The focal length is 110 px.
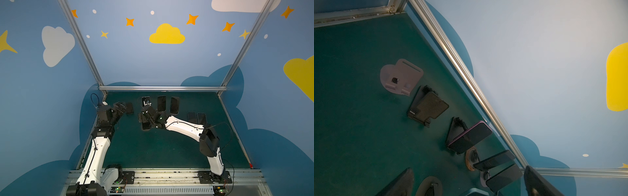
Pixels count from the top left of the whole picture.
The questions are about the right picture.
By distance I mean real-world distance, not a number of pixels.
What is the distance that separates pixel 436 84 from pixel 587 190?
1014 mm

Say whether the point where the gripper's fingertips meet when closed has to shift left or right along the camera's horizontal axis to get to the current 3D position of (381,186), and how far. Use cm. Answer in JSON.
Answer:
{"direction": "left", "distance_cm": 18.5}

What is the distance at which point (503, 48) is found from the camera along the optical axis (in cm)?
39.3

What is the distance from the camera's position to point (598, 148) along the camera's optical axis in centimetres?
55.6

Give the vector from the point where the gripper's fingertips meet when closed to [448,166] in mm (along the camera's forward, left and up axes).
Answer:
(280, 67, -133)

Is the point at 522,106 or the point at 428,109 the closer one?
the point at 428,109

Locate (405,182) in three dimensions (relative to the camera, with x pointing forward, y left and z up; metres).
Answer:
(0.079, 0.045, -0.049)

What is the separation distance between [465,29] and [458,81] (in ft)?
0.674

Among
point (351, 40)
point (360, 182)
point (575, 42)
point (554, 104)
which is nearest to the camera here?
point (360, 182)

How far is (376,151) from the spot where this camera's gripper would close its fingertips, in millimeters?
252

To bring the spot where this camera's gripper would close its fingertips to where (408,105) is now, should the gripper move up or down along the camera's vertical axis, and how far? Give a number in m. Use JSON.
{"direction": "up", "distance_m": 0.060}

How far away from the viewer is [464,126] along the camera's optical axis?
0.413 m

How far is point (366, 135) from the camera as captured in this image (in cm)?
23.5

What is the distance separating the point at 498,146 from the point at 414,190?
51.2 centimetres

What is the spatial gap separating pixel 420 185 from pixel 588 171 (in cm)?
96.5

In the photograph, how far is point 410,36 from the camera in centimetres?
38.8

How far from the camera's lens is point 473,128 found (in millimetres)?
340

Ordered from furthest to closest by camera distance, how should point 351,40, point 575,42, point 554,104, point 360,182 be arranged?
point 554,104 → point 575,42 → point 351,40 → point 360,182

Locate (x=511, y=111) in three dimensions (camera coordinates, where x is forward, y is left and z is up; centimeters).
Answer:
(57.0, -22.1, -1.7)

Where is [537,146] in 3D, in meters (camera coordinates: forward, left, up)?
(0.682, -0.425, -0.220)

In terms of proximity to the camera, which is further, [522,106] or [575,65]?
[522,106]

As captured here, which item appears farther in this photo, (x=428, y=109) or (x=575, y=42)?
(x=575, y=42)

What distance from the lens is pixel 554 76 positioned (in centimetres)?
40.4

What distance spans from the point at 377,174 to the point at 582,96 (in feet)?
2.229

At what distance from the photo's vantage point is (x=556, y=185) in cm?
73.2

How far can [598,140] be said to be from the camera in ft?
1.728

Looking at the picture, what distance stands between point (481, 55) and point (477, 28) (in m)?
0.088
